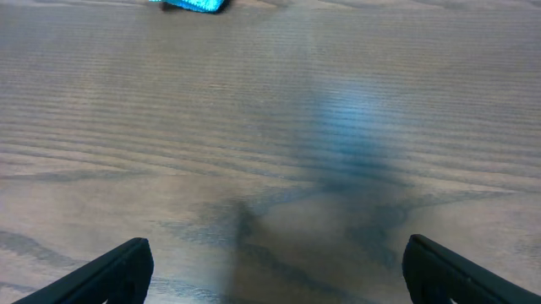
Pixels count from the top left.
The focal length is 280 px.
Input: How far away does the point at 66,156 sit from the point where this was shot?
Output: Roughly 20.7 centimetres
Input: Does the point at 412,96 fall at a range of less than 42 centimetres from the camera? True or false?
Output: True
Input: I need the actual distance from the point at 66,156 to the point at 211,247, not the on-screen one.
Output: Roughly 13.6 centimetres
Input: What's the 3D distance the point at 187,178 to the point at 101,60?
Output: Roughly 15.2 centimetres
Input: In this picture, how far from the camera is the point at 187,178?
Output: Roughly 19.5 centimetres
